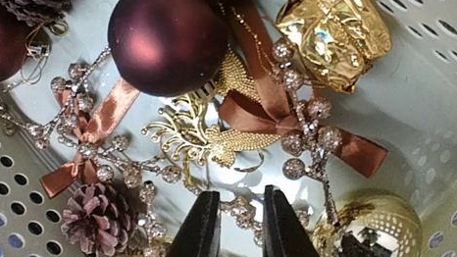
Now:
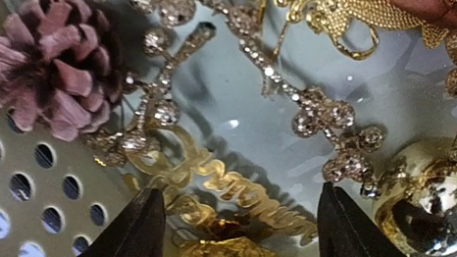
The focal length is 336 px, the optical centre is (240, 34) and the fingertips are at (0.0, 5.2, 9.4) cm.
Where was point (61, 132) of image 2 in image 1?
[108, 251]
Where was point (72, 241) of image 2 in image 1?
out of view
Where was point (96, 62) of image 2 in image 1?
[112, 211]
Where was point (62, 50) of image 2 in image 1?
[92, 209]
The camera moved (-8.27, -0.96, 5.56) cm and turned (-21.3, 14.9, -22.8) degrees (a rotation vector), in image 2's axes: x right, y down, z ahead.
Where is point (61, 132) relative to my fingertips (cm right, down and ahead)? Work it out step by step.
Same point in image 1: (108, 251)
Lens distortion: too large to triangulate
Estimated depth ≈ 8.1 cm
Right of the camera ≈ -4.9 cm
Down from the camera ≈ 2.7 cm
From the fingertips = (right, down, depth) - fingertips = (-4.9, 2.7, 8.1) - (0.0, 5.2, 9.4) = (-4.9, -2.5, -1.3) cm
Is that point where the fingertips would close? no
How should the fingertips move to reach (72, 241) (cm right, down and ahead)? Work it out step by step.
Same point in image 1: out of view, so can't triangulate
Estimated depth ≈ 8.7 cm
Right of the camera ≈ -5.6 cm
Down from the camera ≈ 6.9 cm
From the fingertips = (right, down, depth) - fingertips = (-5.6, 6.9, 8.7) - (0.0, 5.2, 9.4) = (-5.6, 1.7, -0.7) cm
Is that point where the fingertips would close? no
